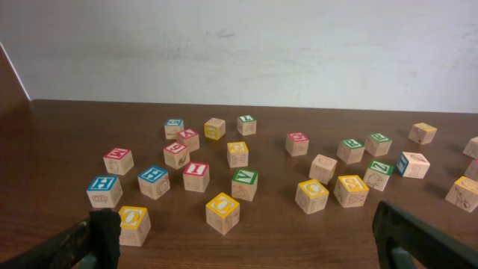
> A vertical line sweeps across the photo from right to left. Which does it reach last, the leaf-picture cube at pixel 105,190 or the yellow-faced cube at pixel 351,191?
the leaf-picture cube
> If the yellow-faced cube at pixel 351,191 and the leaf-picture cube at pixel 105,190 were swept leftward together in the camera's view, which of the yellow-faced cube at pixel 351,191 or the leaf-picture cube at pixel 105,190 would be at the back, liable to be bumped from behind?
the yellow-faced cube
